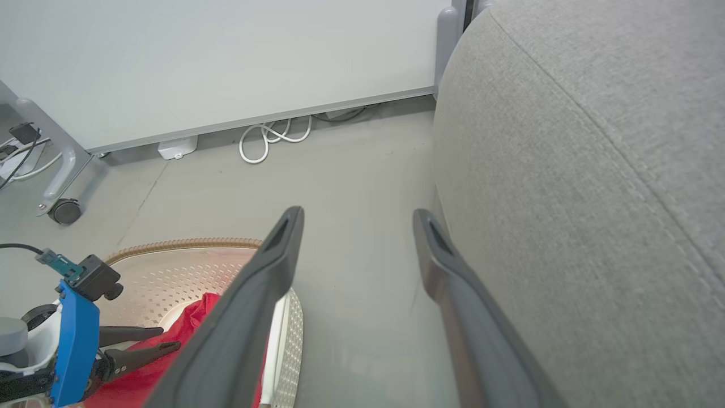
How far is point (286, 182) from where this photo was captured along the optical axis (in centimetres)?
62.9

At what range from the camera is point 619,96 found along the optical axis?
141mm

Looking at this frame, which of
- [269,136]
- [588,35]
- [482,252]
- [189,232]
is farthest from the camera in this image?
[269,136]

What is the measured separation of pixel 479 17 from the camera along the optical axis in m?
0.287

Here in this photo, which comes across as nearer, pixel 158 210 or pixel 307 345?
pixel 307 345

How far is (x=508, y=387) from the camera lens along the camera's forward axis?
5.0cm

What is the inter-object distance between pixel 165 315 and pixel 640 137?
1.939ft

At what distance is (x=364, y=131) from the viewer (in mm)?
704

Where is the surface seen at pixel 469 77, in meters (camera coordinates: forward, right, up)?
(0.258, 0.104, 0.117)

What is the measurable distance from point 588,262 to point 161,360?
1.387 feet

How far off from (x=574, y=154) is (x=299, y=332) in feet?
1.166

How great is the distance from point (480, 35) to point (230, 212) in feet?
1.802

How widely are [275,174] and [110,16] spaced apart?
1.375 feet

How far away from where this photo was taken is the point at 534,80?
185 millimetres

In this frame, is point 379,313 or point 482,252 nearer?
point 482,252

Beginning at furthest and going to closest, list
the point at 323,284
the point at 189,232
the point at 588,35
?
the point at 189,232
the point at 323,284
the point at 588,35

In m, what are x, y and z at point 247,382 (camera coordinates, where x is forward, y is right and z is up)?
(0.062, -0.026, -0.041)

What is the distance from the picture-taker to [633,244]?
0.112 m

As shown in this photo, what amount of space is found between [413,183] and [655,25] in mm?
431

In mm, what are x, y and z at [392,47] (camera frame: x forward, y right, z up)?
(575, 69, 325)

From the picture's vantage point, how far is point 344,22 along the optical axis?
1.739 ft

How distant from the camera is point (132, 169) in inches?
29.22

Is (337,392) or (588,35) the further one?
(337,392)
